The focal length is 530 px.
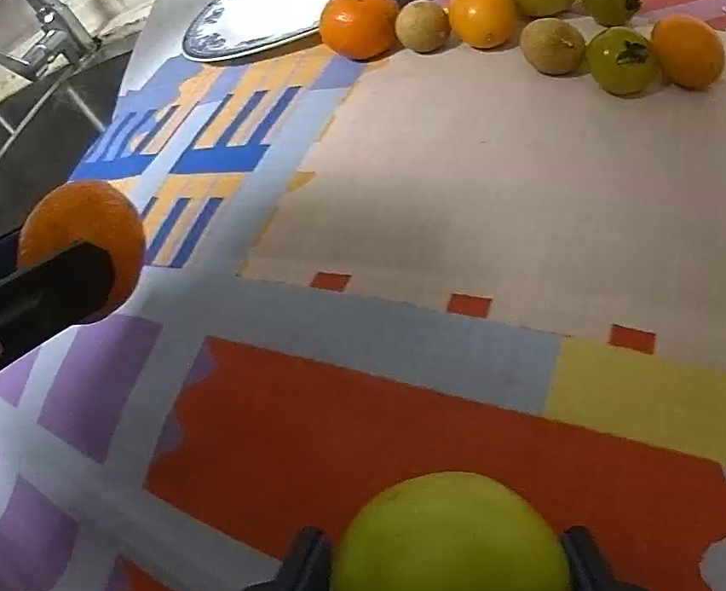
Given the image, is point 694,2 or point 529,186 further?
point 694,2

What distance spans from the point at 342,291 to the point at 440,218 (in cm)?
4.2

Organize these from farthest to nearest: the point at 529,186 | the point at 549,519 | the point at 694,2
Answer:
the point at 694,2
the point at 529,186
the point at 549,519

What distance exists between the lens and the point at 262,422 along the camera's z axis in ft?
0.534

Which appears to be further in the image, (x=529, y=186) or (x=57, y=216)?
(x=529, y=186)

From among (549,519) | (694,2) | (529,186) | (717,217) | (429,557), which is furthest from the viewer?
(694,2)

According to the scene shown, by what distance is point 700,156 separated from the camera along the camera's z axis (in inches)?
6.31

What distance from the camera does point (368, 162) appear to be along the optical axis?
21.2cm

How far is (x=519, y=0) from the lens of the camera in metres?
0.223

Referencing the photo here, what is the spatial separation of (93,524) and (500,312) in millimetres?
166

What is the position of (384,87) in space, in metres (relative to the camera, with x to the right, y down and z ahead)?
(0.007, -0.101, 0.240)

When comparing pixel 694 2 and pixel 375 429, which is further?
pixel 694 2

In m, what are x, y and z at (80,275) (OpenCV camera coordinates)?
(-0.071, -0.008, 0.118)

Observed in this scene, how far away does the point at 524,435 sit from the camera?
13.1cm

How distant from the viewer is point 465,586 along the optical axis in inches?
3.05

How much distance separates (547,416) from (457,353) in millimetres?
33

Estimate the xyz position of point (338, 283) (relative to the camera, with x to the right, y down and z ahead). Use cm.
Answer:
(-0.8, -0.4, 18.2)

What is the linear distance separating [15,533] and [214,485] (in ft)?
0.397

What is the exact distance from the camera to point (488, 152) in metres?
0.192

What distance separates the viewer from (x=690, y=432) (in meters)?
0.114

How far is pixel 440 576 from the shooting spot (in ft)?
0.258

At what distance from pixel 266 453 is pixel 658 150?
0.173m

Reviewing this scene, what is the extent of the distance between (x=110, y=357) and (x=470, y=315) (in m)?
0.153
